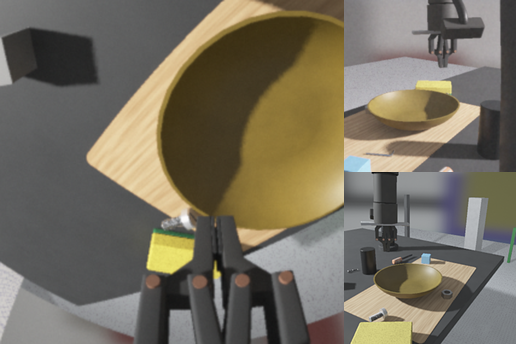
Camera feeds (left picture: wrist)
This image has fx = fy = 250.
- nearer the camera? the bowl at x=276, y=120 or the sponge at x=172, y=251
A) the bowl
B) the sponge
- A)
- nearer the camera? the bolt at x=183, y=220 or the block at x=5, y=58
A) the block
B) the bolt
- A)
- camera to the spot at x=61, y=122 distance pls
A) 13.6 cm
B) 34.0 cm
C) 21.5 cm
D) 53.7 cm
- C)
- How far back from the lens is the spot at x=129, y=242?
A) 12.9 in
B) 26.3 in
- A)
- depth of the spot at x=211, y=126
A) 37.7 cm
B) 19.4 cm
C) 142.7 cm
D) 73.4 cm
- B)
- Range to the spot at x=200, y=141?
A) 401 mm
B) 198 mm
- B)
